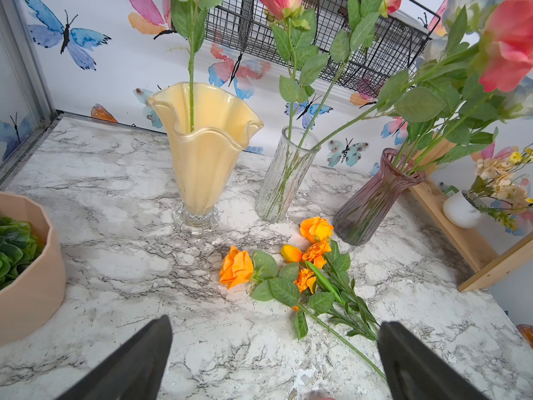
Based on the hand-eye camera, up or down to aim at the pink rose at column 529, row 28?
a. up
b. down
a. up
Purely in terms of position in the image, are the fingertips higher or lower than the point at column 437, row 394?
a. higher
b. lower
a. higher
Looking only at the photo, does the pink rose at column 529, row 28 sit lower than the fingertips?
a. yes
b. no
b. no
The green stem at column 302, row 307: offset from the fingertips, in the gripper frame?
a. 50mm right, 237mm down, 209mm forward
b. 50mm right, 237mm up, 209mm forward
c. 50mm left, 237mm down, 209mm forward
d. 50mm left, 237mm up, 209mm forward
a. 50mm right, 237mm down, 209mm forward
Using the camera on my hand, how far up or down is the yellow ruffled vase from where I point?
17mm up
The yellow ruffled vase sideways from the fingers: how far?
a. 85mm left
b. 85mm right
a. 85mm left
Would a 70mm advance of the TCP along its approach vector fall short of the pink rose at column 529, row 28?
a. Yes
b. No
a. Yes
